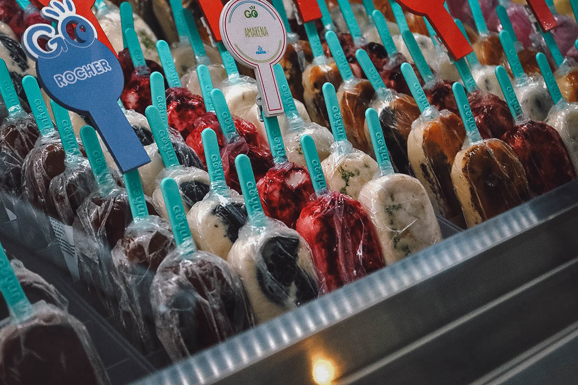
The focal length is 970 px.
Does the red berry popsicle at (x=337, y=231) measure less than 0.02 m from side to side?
No.

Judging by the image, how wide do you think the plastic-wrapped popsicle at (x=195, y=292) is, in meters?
0.057 m.

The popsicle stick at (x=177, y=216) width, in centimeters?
1.1 cm.

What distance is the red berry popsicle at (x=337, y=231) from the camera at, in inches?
26.1 in.

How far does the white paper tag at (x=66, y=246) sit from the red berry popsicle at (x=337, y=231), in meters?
0.191 m.

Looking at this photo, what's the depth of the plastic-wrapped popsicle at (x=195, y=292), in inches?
23.5 in.

